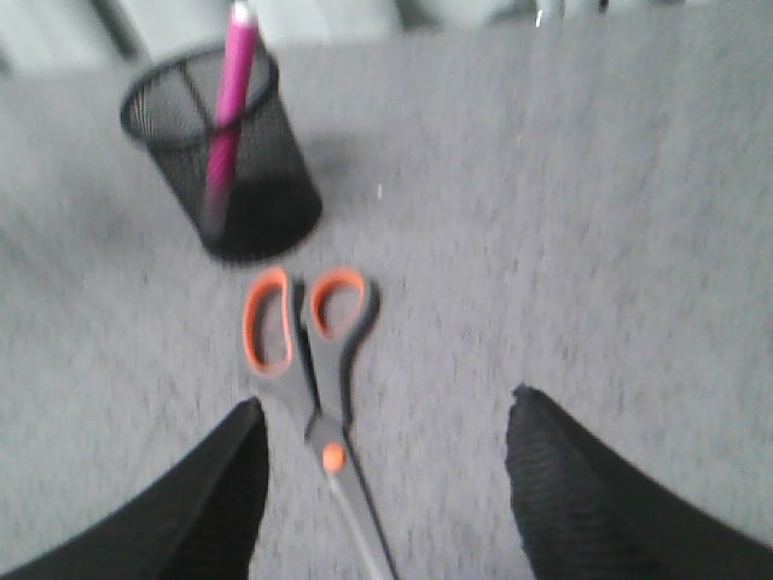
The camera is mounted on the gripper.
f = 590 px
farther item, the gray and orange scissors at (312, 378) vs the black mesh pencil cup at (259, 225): The black mesh pencil cup.
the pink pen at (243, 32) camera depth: 31.4 cm.
